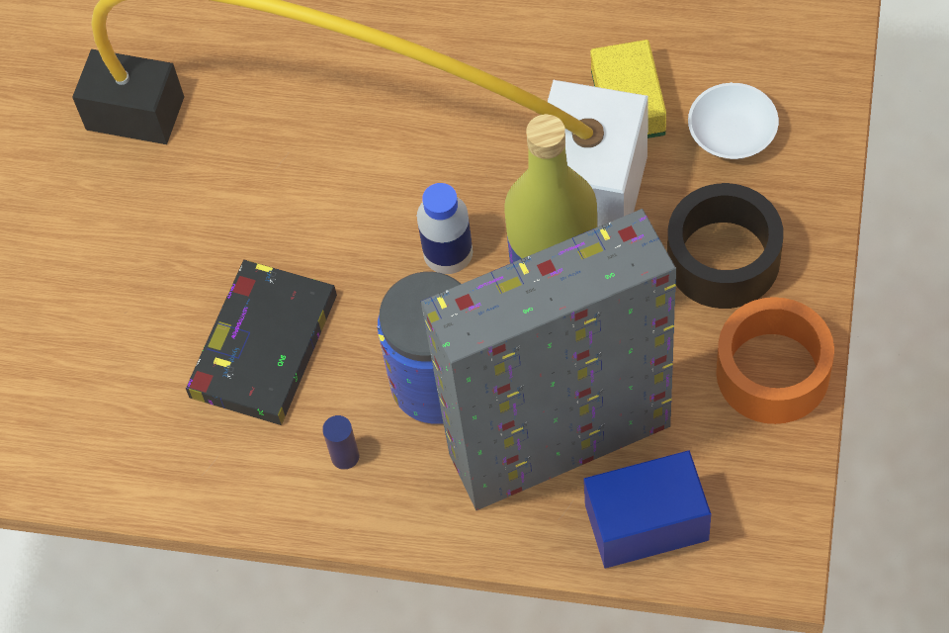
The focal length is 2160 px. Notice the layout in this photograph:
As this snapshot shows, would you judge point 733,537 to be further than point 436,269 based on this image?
No

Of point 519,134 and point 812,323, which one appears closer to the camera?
point 812,323

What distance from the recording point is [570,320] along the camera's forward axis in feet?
5.31

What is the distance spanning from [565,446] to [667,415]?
0.325 ft

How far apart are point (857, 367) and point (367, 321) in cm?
91.9

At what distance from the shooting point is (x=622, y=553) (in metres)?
1.79

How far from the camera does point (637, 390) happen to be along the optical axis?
69.95 inches

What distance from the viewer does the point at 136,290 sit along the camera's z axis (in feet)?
6.46

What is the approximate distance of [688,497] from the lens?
1774 mm

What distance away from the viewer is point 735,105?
6.602ft

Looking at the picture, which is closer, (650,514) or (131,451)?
(650,514)

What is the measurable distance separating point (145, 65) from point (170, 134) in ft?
0.23

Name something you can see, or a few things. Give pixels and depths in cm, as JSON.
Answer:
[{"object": "bottle", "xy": [444, 229], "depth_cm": 189.3}]

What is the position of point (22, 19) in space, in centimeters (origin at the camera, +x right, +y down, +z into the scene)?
(-44.5, -29.2, 212.1)

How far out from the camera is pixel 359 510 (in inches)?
73.03

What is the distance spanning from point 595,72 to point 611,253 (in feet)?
1.37

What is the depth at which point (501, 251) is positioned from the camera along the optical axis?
1964 mm

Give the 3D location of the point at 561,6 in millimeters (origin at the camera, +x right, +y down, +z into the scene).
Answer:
(85, -300, 2086)
